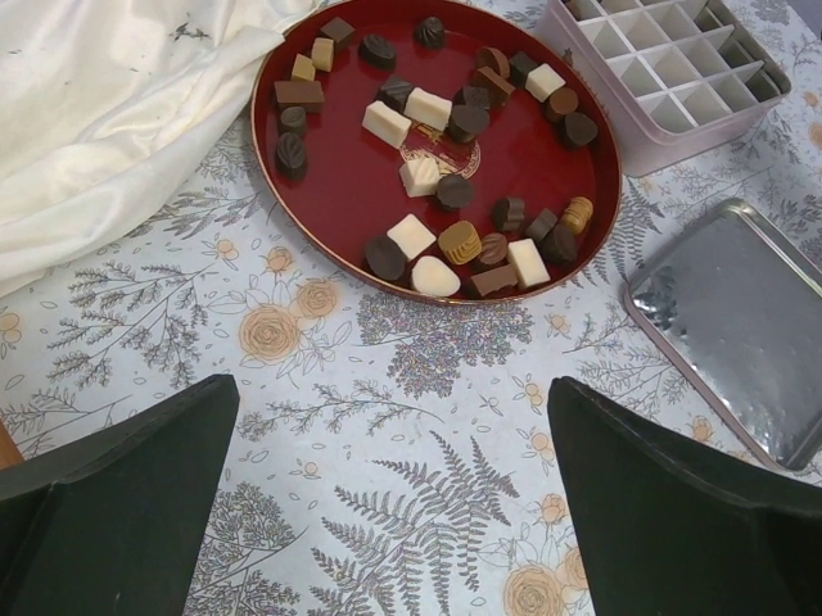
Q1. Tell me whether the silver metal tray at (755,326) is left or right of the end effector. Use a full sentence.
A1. The lateral correction needed for the silver metal tray is to the right.

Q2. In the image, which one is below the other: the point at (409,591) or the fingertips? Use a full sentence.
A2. In the image, the point at (409,591) is below the fingertips.

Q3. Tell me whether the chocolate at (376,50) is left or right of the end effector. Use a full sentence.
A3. The lateral correction needed for the chocolate at (376,50) is to the left.

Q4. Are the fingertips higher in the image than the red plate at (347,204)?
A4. No.

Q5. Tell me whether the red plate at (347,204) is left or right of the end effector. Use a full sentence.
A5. The lateral correction needed for the red plate is to the left.

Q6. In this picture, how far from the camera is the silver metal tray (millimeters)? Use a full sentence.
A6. Along the camera's viewing axis, the silver metal tray is 455 millimeters out.

